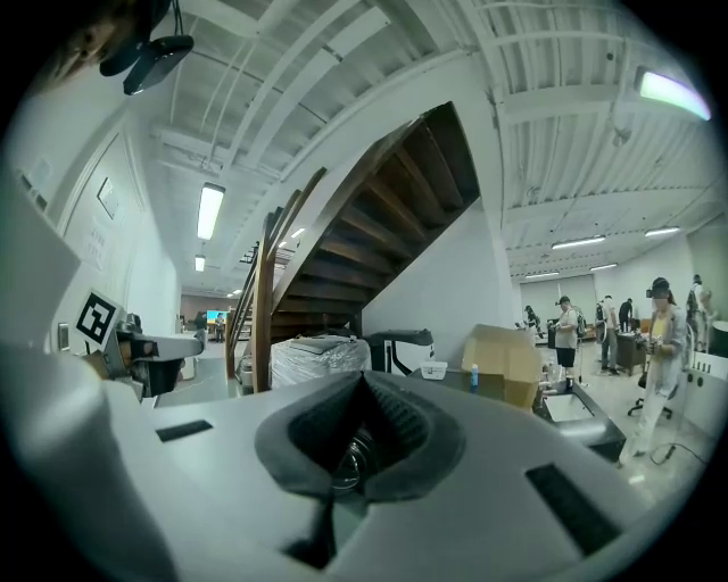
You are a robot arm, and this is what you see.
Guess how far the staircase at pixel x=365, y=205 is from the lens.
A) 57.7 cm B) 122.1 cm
B
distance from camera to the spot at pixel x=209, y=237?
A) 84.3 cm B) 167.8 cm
B
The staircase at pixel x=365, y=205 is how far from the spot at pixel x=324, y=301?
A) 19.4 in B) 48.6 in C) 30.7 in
B
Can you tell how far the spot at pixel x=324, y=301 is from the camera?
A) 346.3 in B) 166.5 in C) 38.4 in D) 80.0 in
D
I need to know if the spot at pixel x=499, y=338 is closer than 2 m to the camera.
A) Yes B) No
A
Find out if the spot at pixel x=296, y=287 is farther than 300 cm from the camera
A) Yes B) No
B
